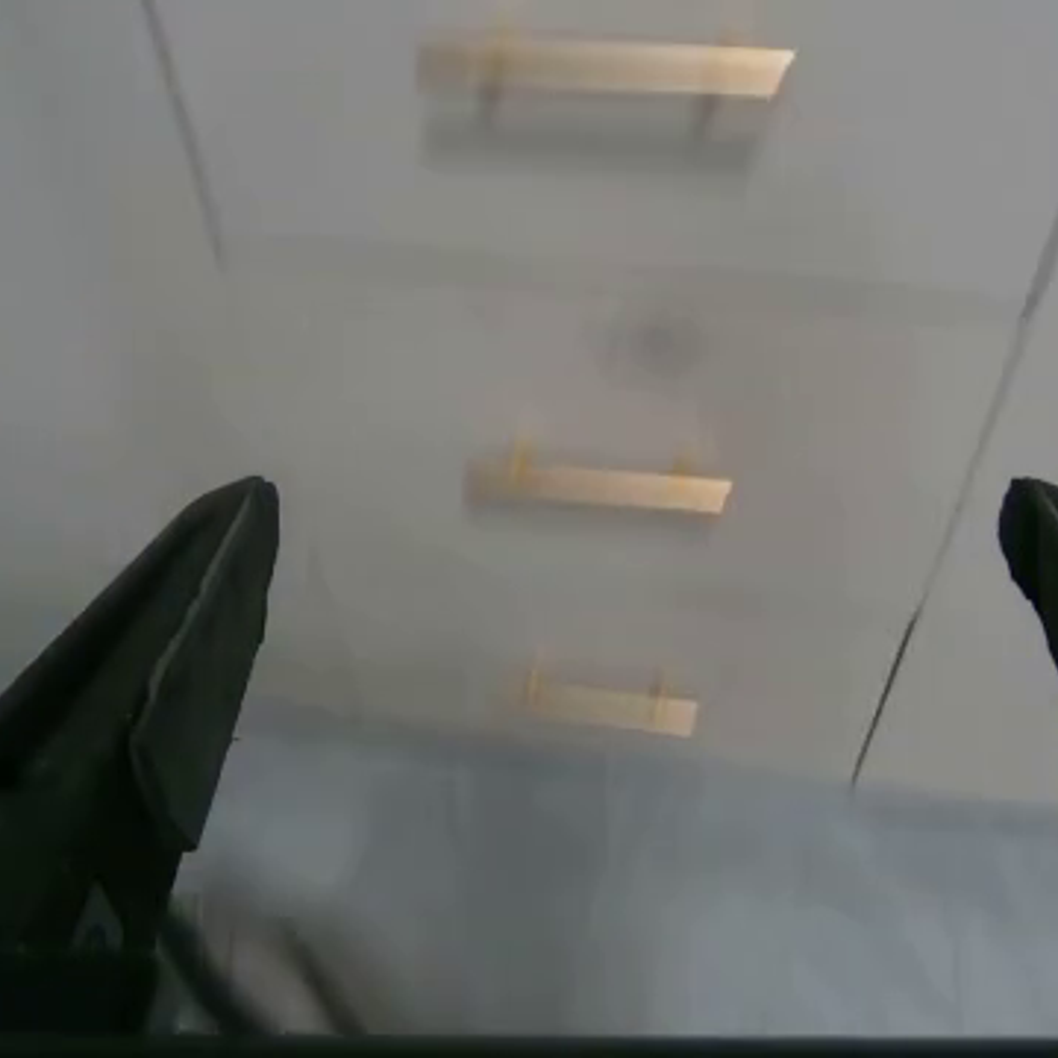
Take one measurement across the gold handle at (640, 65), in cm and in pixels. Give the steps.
Physical size ≈ 15.4 cm
Edges: (418, 62), (786, 67)
Apparent size = √((786 − 418)² + (67 − 62)²) = 368 px
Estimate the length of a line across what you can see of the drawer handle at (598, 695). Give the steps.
Physical size ≈ 12.9 cm
Edges: (524, 686), (696, 709)
Apparent size = √((696 − 524)² + (709 − 686)²) = 174 px
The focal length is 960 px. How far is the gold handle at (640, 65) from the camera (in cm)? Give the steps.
Depth = focal length × physical size / apparent size = 960 × 15.4 / 368 = 40.2 cm
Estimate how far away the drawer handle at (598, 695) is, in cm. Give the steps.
Depth = focal length × physical size / apparent size = 960 × 12.9 / 174 = 71.2 cm
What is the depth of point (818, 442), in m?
0.52
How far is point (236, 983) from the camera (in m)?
0.78
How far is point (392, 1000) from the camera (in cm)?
77.0
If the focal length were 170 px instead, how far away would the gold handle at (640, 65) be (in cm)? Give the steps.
Depth = focal length × physical size / apparent size = 170 × 15.4 / 368 = 7.1 cm
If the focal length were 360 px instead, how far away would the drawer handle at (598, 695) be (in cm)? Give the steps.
Depth = focal length × physical size / apparent size = 360 × 12.9 / 174 = 26.7 cm
